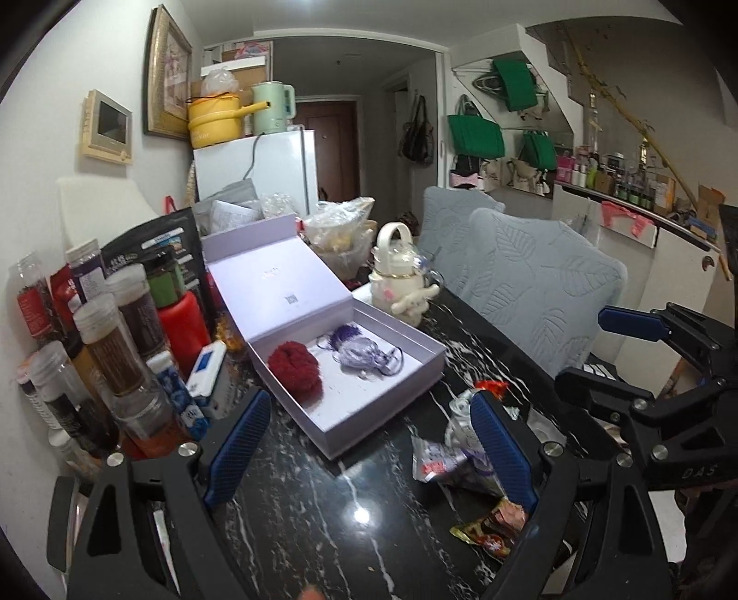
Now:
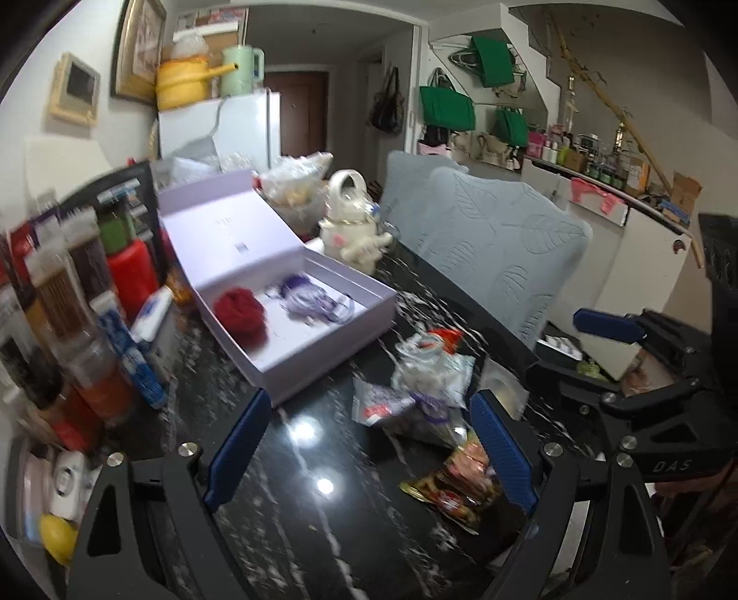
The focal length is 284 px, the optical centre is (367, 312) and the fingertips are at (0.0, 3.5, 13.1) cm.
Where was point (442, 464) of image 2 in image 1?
[490, 512]
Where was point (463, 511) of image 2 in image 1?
[505, 551]
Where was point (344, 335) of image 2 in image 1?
[398, 390]
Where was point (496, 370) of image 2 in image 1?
[538, 421]
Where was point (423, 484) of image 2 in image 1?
[471, 529]
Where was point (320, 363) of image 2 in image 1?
[375, 418]
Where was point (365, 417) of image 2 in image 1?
[423, 475]
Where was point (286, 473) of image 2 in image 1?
[345, 521]
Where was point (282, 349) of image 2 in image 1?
[337, 404]
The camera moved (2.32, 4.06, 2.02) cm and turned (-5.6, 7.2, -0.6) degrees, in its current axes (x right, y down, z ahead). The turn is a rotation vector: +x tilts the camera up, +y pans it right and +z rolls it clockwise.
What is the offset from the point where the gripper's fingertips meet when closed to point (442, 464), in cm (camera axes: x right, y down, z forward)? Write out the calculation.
In image 1: (490, 512)
Lens distortion: too large to triangulate
Estimated depth ~ 25.2 cm
Right of the camera ~ 7.6 cm
Down from the camera ~ 15.5 cm
Offset = (right, down, depth) - fingertips = (7.6, 15.5, 25.2) - (0.0, 3.5, 13.1) = (7.6, 12.0, 12.1) cm
Between the fingers? no
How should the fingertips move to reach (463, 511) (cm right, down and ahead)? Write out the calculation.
In image 1: (505, 551)
Lens distortion: too large to triangulate
Estimated depth ~ 18.9 cm
Right of the camera ~ 8.3 cm
Down from the camera ~ 17.1 cm
Offset = (right, down, depth) - fingertips = (8.3, 17.1, 18.9) - (0.0, 3.5, 13.1) = (8.3, 13.6, 5.8) cm
Between the fingers? no
